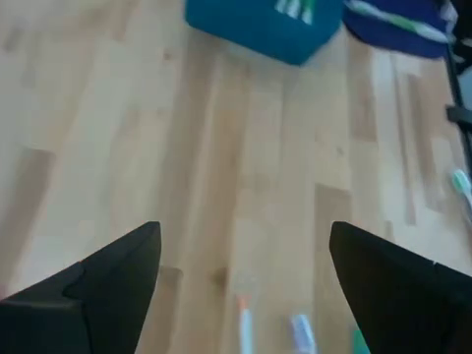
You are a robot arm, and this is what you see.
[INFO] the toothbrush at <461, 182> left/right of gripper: right
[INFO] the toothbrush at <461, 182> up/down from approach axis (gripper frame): down 8.5 centimeters
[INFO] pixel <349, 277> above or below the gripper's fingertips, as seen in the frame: below
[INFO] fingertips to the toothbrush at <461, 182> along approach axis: 28.4 centimeters
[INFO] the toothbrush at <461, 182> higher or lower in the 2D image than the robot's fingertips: higher
